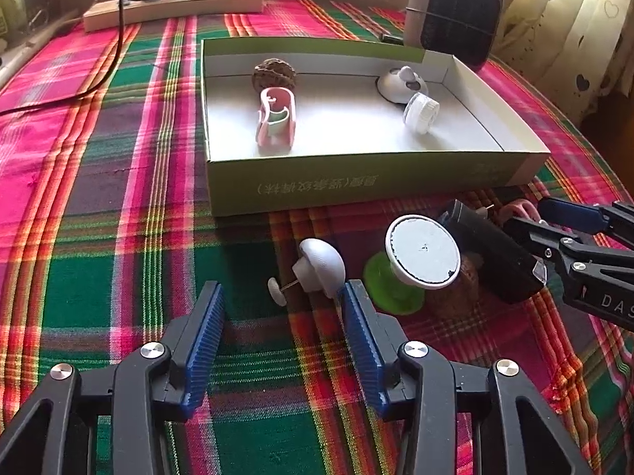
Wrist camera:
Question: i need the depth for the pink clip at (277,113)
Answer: Looks like 19 centimeters.

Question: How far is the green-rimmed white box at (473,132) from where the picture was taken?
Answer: That's 23 centimeters.

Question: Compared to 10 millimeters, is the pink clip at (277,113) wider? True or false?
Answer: true

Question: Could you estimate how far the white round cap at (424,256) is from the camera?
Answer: Maybe 11 centimeters.

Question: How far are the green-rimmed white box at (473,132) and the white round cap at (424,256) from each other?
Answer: Roughly 18 centimeters in a straight line.

